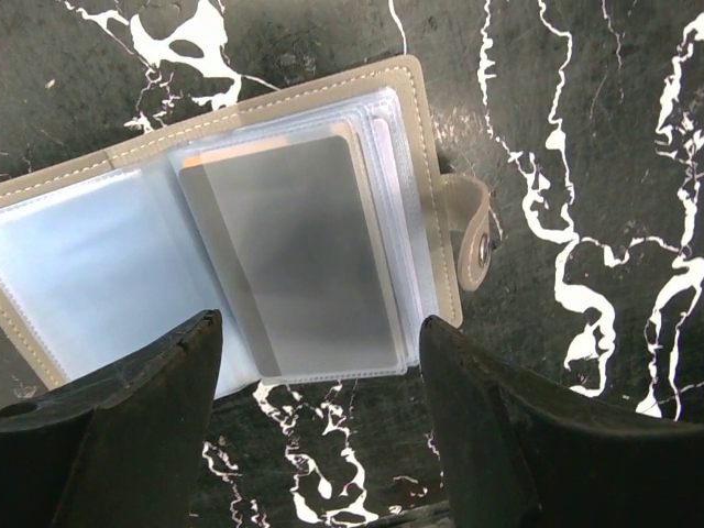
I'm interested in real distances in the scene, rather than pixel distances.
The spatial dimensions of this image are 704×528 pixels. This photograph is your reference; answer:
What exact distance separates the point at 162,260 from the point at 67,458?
10.3 centimetres

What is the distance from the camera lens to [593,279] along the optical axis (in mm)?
200

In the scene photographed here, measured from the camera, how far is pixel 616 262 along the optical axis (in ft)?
0.648

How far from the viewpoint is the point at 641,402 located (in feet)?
0.778

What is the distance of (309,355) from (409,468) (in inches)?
4.10

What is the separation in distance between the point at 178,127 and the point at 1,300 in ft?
0.268

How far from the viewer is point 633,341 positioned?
218mm

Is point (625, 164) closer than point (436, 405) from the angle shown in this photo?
No

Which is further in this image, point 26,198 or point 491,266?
point 491,266

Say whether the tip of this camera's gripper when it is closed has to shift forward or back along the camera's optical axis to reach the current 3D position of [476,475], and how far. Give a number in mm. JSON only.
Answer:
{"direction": "back", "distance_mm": 54}

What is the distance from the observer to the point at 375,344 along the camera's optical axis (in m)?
0.167

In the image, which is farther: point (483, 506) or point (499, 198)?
point (499, 198)

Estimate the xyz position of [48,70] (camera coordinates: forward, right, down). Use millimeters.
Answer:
(138, -91, -58)

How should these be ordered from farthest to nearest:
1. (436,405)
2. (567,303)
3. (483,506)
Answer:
(567,303)
(436,405)
(483,506)

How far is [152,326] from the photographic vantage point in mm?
163

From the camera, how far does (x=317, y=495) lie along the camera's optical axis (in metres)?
0.238

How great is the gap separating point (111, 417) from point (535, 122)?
0.156 m

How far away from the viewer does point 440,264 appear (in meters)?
0.182

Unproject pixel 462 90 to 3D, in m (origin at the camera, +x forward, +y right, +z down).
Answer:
(0.158, 0.036, -0.057)

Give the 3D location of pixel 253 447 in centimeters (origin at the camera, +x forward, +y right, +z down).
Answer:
(21.8, -4.6, 8.5)

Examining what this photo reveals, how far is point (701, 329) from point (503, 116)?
0.473ft

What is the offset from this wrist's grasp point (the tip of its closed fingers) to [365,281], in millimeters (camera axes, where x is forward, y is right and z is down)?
(6, 15, -14)

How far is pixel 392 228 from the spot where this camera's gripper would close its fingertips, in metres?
0.038

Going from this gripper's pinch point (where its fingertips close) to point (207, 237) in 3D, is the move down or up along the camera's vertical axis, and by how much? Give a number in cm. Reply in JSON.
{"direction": "up", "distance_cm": 2.8}

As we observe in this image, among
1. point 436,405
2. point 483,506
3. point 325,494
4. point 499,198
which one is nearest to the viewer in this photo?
point 483,506

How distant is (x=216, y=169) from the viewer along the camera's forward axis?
0.139m

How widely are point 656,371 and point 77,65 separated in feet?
0.875
